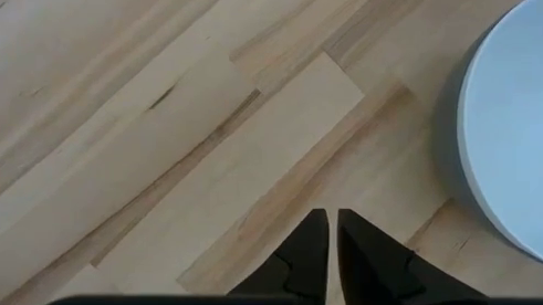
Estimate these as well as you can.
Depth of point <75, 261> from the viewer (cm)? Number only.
23.1
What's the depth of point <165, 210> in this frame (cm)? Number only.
23.4
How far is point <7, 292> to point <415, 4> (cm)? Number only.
32.3
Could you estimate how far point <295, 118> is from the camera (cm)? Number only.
23.9
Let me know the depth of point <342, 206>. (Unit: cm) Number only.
23.7
